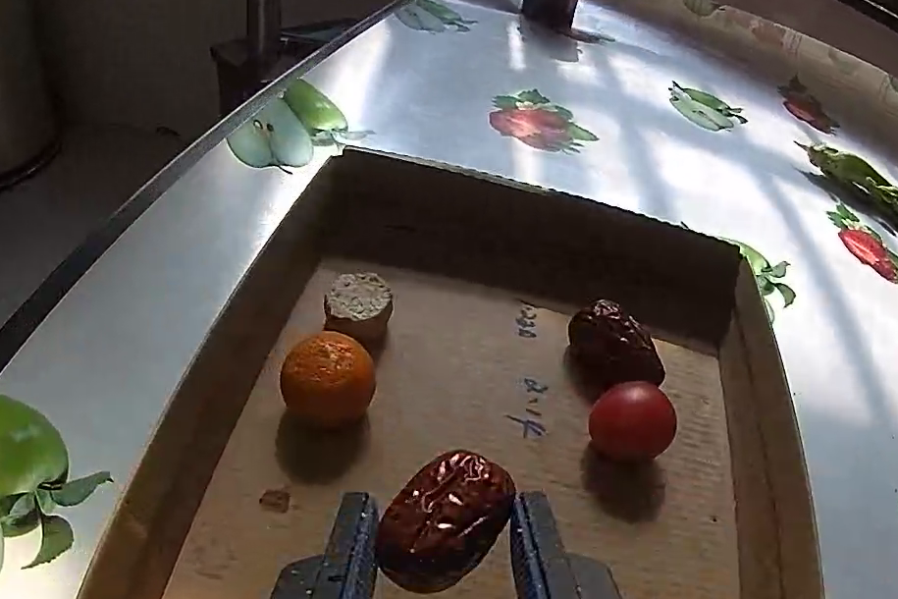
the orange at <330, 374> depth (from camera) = 19.9 cm.
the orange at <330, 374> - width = 3.3 cm.
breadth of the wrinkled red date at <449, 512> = 2.1 cm.
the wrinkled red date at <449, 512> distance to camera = 11.5 cm.
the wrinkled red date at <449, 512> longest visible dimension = 3.1 cm.
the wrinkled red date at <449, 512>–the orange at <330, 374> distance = 9.6 cm.
